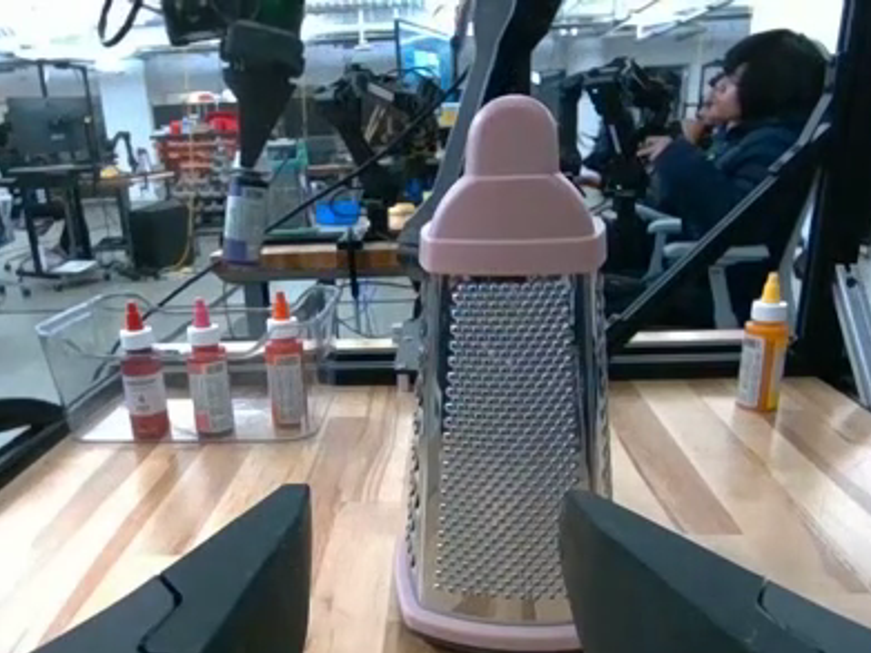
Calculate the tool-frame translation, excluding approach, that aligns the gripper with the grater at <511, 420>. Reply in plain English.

The gripper should go 50 millimetres to the right and 61 millimetres down.

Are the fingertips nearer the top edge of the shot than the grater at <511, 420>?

No.

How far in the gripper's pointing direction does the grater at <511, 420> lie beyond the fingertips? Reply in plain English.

I'd say 207 millimetres.

